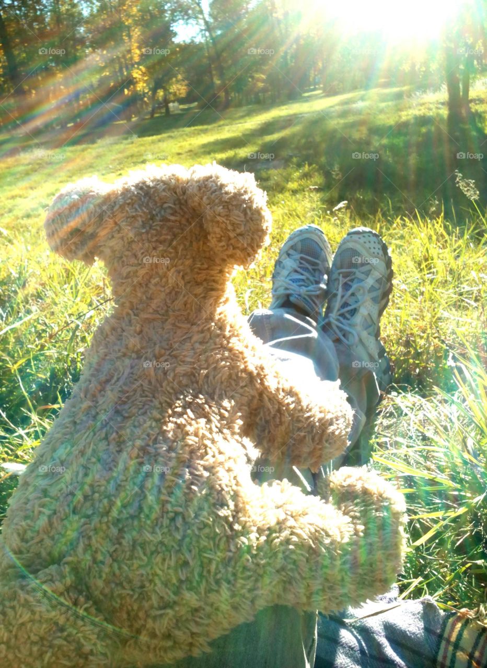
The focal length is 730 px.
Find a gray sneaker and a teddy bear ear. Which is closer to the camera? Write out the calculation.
Gray sneaker: pixel (360, 298), depth ≈ 107.0 cm
Teddy bear ear: pixel (229, 211), depth ≈ 62.8 cm
Comparison: 62.8 < 107.0
Closer: teddy bear ear
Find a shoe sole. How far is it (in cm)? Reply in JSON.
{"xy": [382, 307], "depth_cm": 111.3}
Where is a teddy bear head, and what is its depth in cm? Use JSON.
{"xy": [162, 222], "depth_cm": 64.5}
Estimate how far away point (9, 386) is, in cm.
108.4
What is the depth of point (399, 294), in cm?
126.3
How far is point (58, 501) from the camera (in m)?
0.58
